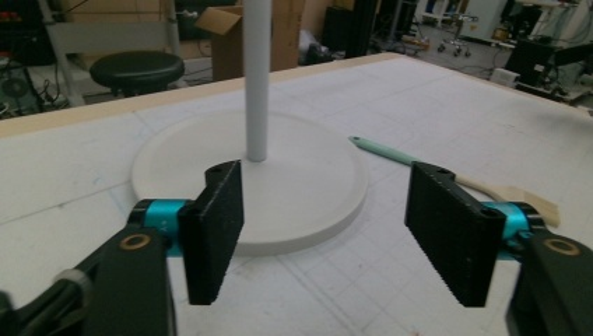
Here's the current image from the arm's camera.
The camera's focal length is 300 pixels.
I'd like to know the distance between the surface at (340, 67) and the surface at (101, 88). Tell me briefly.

~76.7 in

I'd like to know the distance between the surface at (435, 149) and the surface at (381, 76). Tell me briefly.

~10.3 in

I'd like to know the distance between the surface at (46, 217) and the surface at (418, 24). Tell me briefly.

~219.8 in

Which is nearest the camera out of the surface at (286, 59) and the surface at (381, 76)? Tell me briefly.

Should be the surface at (381, 76).

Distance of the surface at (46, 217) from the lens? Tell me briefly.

8.3 in or so.

